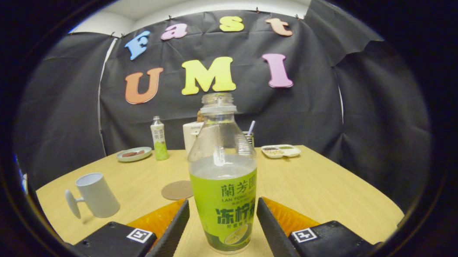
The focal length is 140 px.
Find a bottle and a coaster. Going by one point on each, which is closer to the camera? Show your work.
Bottle: at (221, 157), depth ~ 11.2 cm
Coaster: at (177, 191), depth ~ 31.6 cm
Compare the depths: 11.2 < 31.6
Answer: bottle
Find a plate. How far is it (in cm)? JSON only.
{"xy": [125, 159], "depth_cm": 54.4}
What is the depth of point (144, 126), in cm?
79.6
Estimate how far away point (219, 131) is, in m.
0.12
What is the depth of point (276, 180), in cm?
35.9
